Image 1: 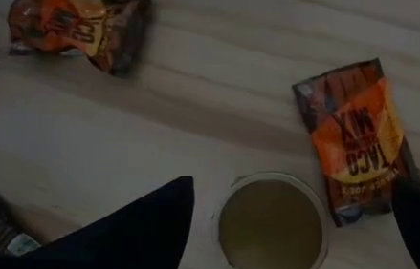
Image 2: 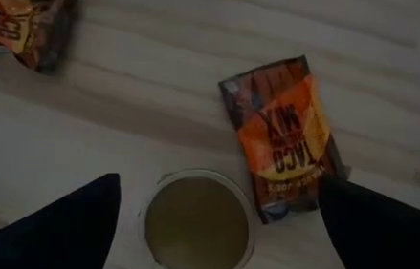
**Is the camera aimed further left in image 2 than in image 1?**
no

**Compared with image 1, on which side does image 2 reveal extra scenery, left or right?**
right

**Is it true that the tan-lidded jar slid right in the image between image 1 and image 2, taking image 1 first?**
no

